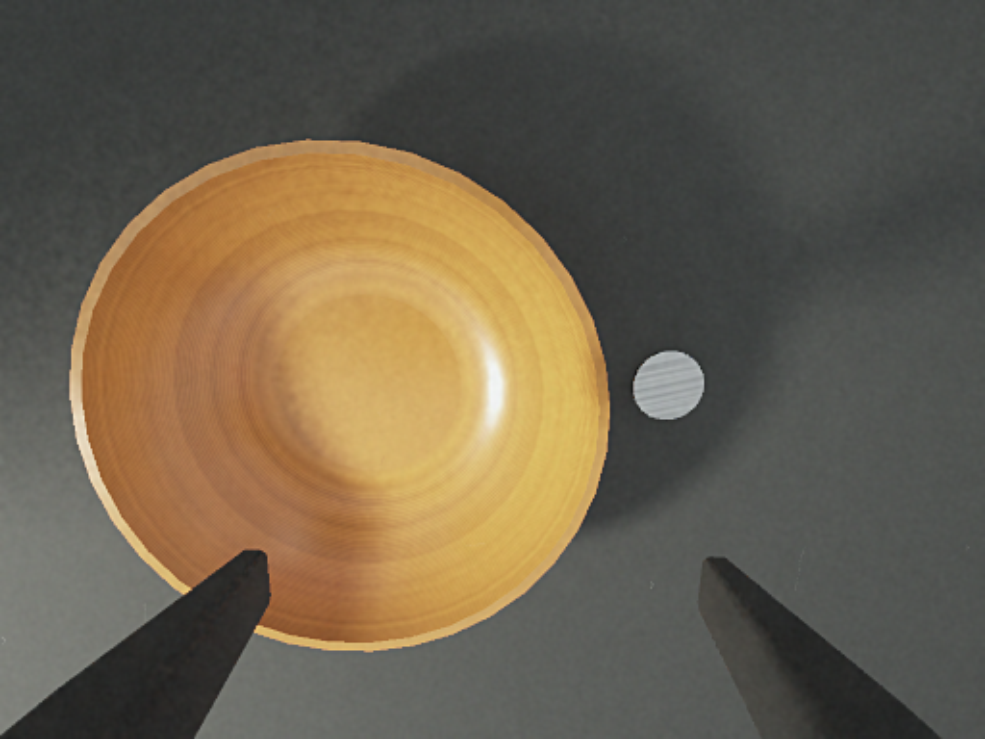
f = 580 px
Measured at the fingertips, my distance to the bowl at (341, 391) is 4.0 inches.
In the gripper's forward direction, the gap from the tips to the coin measures 3.5 inches.
You point straight at the coin after moving 2.4 inches to the right and 0.5 inches up.
In the plane perpendicular to the gripper's axis, the tool must move to align with the surface at (516, 197) by 0.3 inches to the right and 3.0 inches up.
To center on the surface at (953, 645), the arm must translate right.
